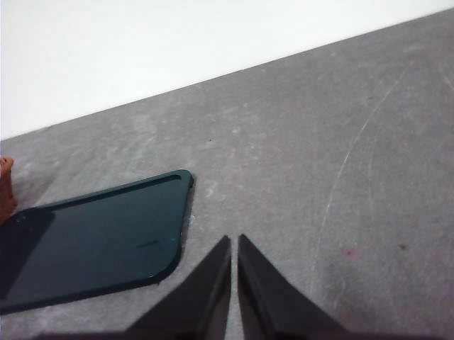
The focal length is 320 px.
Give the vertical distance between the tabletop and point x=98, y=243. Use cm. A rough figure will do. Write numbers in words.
zero centimetres
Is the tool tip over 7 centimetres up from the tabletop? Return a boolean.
true
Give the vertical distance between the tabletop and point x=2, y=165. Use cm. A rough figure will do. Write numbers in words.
six centimetres
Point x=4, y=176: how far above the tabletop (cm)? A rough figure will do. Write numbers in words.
five centimetres
